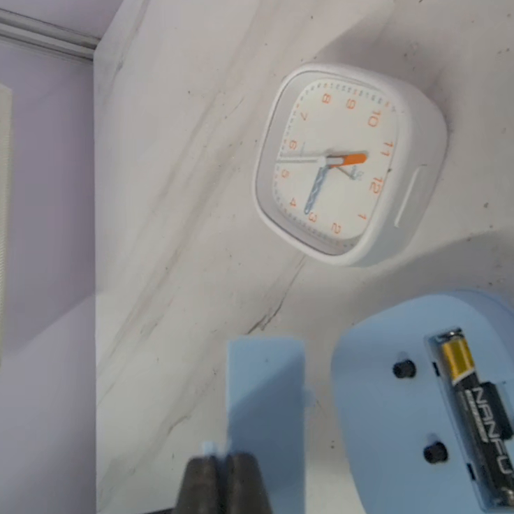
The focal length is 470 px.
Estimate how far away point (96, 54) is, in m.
0.746
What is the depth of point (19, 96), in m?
0.716
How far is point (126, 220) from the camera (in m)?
0.580
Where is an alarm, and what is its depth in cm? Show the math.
Position in the image: (354, 133)
Edges: (261, 141), (432, 191)
Span in pixels = sqrt((432 - 261)**2 + (191 - 141)**2) = 178 px
Physical span ~ 9.6 cm
Distance = focal length * physical span / span in pixels = 470 * 9.6 / 178 = 25.3 cm
